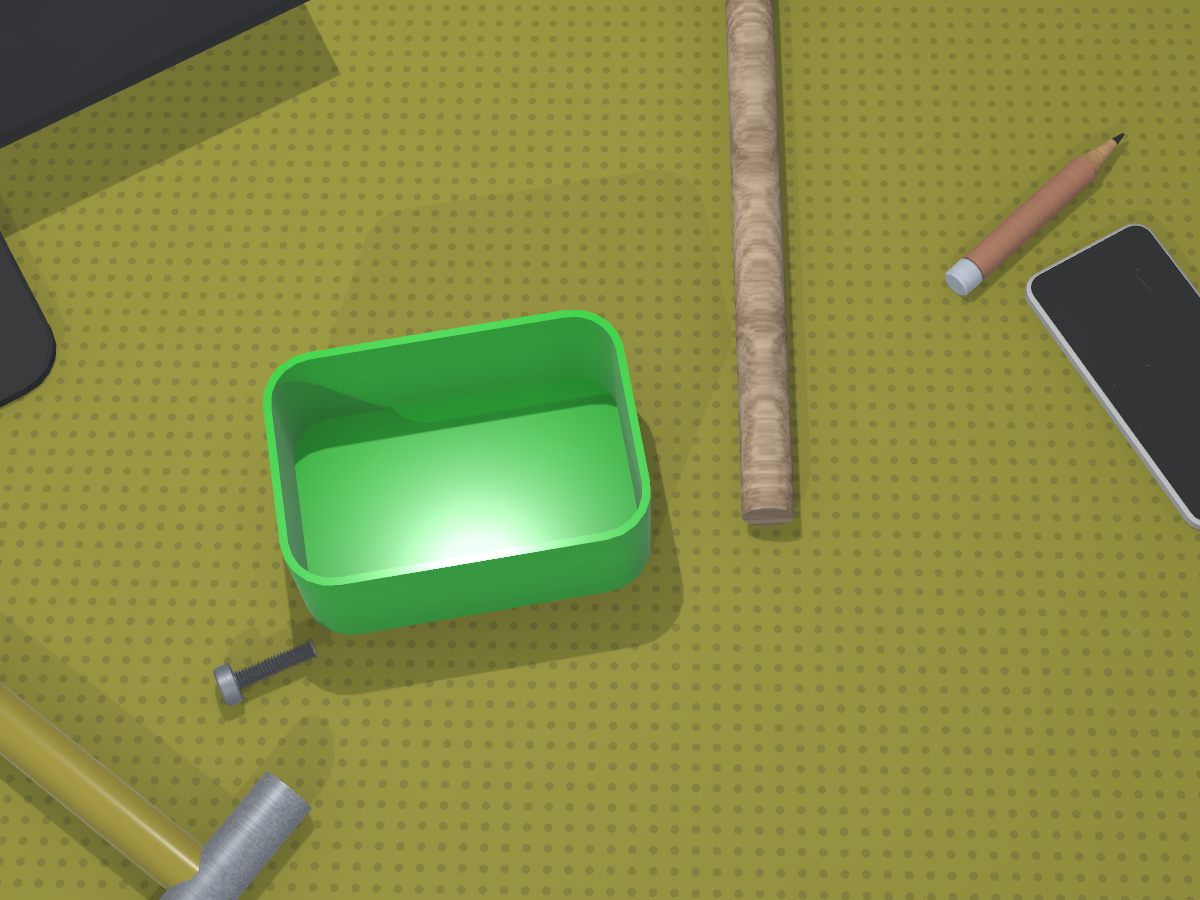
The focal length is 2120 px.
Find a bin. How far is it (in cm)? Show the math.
Location: (458, 471)
Opposite edges: (434, 331), (481, 612)
Apparent span = √((481 - 434)² + (612 - 331)²) = 285 px
Actual span ≈ 13.4 cm
Depth = focal length · actual span / apparent span = 2120 · 13.4 / 285 = 99.7 cm
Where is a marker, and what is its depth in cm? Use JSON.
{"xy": [1028, 219], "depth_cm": 106.4}
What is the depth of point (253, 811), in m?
0.946
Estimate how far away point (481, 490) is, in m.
1.027
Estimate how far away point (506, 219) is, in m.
1.087
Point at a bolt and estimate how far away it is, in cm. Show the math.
Location: (259, 671)
Opposite edges: (219, 688), (313, 647)
Apparent span = √((313 - 219)² + (688 - 647)²) = 103 px
Actual span ≈ 4.7 cm
Depth = focal length · actual span / apparent span = 2120 · 4.7 / 103 = 96.7 cm
